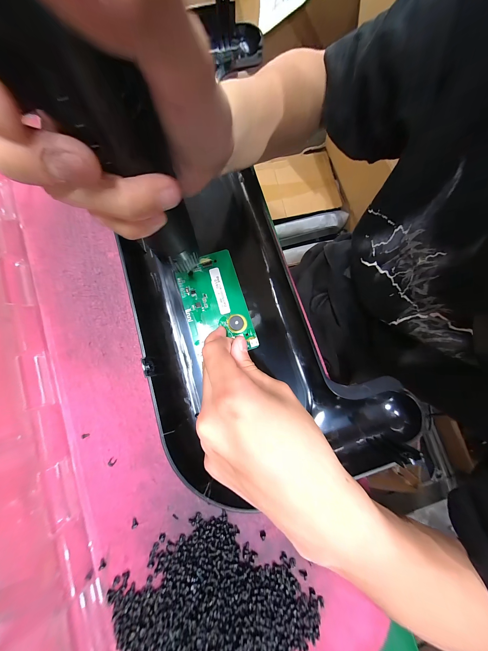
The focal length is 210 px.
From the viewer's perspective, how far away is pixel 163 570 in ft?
0.57

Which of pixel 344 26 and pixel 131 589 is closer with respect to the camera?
pixel 131 589

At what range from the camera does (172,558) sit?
17.6 centimetres

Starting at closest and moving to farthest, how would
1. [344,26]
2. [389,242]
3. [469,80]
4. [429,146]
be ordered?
[469,80], [429,146], [389,242], [344,26]

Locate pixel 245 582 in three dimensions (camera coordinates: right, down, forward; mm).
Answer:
(1, 207, 170)

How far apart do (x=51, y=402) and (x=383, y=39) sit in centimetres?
41.6

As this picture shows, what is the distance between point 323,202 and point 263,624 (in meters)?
1.11

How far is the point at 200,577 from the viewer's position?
0.17 m

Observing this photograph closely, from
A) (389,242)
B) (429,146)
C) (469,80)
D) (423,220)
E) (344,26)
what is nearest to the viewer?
(469,80)

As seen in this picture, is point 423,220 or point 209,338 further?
point 423,220

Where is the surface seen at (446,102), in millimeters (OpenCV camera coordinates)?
(165, -181, 171)

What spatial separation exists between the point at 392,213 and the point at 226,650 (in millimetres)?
443

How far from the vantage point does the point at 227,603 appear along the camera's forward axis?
0.17m

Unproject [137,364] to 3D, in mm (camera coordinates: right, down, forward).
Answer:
(-104, 38, 206)

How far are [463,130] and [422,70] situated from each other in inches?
2.30

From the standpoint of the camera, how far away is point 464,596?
0.15 meters

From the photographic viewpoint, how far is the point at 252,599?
167 millimetres

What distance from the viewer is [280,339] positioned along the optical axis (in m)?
0.26

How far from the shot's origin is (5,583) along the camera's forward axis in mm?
173

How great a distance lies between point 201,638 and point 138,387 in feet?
0.63

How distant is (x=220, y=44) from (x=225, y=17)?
0.066 ft

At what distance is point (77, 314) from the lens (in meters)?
0.21
